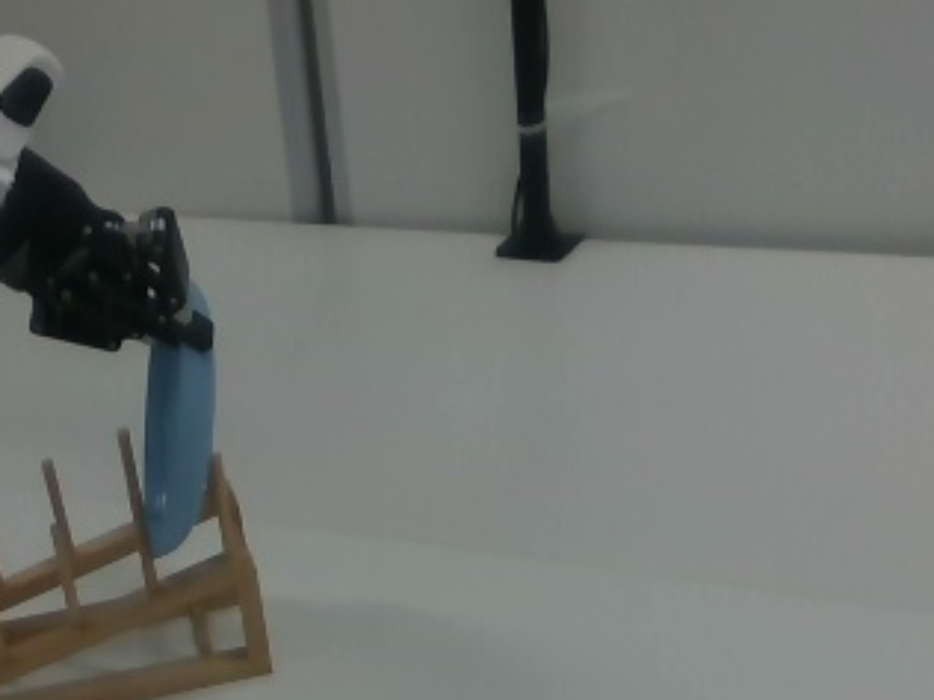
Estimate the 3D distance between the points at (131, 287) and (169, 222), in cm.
4.8
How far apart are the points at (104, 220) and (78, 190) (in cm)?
2.3
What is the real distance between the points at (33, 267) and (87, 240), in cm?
3.8
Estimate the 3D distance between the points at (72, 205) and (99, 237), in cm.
2.5
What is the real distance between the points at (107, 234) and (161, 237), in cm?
3.2
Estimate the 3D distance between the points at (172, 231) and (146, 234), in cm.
1.9
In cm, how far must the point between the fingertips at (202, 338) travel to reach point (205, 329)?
2.0
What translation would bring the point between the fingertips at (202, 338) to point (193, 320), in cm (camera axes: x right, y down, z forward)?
-0.4, -0.7, -2.7
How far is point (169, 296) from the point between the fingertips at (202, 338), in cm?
6.0
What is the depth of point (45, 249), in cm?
103.8
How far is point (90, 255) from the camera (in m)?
1.070
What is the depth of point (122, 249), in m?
1.066
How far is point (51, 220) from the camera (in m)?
1.033
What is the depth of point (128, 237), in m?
1.064
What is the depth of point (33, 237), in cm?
103.1
